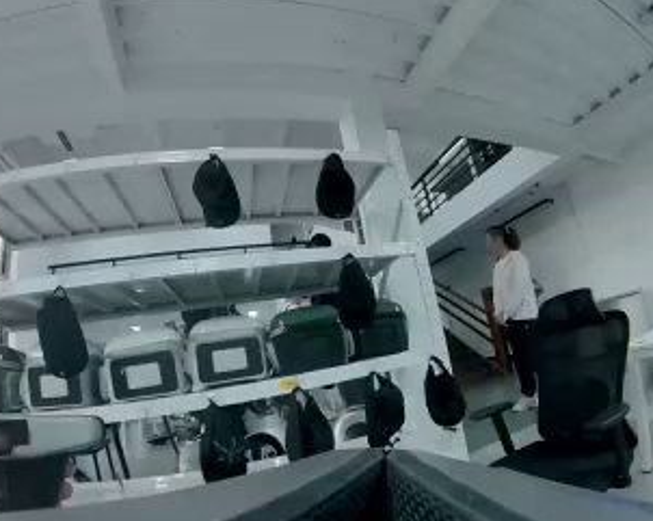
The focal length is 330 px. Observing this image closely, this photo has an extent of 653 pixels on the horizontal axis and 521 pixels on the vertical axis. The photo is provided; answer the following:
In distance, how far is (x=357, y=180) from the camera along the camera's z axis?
156.2 cm

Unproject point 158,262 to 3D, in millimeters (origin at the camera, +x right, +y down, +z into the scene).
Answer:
(-562, 1, 1072)

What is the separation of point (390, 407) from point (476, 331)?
14.216ft

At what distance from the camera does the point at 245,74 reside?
210.0 centimetres

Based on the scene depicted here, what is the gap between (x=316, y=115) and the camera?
2.207m

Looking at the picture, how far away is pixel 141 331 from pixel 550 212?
4.963m

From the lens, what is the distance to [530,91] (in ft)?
7.846

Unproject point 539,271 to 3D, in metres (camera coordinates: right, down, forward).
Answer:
(3.118, 0.113, 4.188)

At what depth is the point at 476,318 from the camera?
15.567ft

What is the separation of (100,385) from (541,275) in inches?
198.05

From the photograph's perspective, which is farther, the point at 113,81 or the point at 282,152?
the point at 113,81

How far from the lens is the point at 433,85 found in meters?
2.182

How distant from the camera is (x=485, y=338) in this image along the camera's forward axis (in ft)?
14.756

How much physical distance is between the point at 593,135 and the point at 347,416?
364.0 cm

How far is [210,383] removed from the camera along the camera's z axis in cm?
113.9

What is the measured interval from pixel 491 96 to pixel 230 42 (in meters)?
2.090

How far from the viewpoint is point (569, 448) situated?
40.58 inches

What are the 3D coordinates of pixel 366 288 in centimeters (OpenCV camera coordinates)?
(13.4, 9.4, 110.1)

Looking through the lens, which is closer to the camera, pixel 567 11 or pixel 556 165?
pixel 567 11

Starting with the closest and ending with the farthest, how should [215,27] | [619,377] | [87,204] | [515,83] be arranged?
[619,377], [87,204], [215,27], [515,83]

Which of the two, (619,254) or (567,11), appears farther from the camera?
(619,254)

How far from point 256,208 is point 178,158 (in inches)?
23.13

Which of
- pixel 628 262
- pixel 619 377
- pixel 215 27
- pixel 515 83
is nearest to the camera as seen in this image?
pixel 619 377
